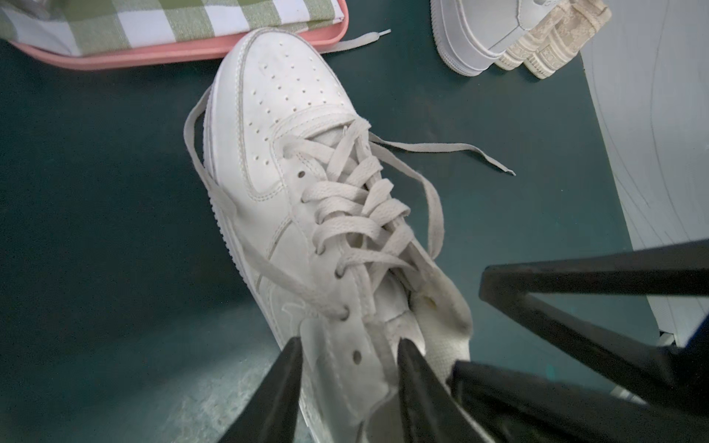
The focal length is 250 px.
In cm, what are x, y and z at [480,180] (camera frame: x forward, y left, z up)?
(27.3, -14.1, 3.8)

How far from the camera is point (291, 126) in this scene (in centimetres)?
12.8

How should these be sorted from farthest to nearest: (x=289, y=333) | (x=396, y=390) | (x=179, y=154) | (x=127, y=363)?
(x=179, y=154) → (x=127, y=363) → (x=289, y=333) → (x=396, y=390)

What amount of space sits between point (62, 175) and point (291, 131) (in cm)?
12.8

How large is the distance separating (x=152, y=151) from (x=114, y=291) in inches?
3.06

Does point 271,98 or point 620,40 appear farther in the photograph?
point 620,40

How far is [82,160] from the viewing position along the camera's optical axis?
138 millimetres

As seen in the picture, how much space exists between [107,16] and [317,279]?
18.4 cm

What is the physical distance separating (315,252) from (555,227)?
0.353 meters

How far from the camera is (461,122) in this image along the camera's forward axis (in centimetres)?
27.5

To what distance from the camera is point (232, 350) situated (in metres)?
0.154

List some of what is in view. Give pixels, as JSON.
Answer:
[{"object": "laces", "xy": [345, 215]}]

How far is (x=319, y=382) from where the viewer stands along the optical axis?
0.094 metres

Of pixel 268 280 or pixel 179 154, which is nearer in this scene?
pixel 268 280

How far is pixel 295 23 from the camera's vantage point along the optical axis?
186 millimetres

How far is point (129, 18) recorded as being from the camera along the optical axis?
144mm

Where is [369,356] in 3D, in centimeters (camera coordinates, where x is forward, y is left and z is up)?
(8.4, -0.6, -4.5)

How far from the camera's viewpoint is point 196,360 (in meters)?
0.146
